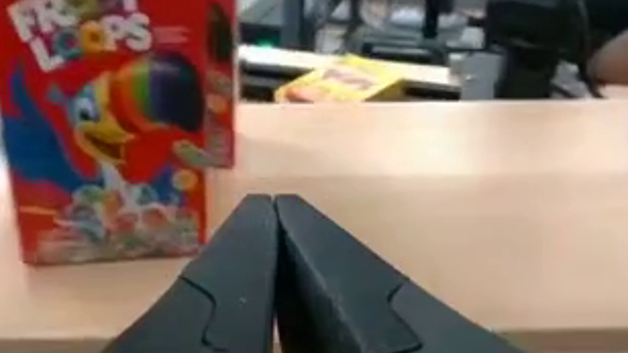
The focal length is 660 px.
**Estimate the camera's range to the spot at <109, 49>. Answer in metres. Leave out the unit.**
0.208

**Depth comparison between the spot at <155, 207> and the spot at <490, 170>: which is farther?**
spot at <490, 170>

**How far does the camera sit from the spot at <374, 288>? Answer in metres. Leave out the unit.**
0.076

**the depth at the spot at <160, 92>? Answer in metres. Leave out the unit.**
0.220

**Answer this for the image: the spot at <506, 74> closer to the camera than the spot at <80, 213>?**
No

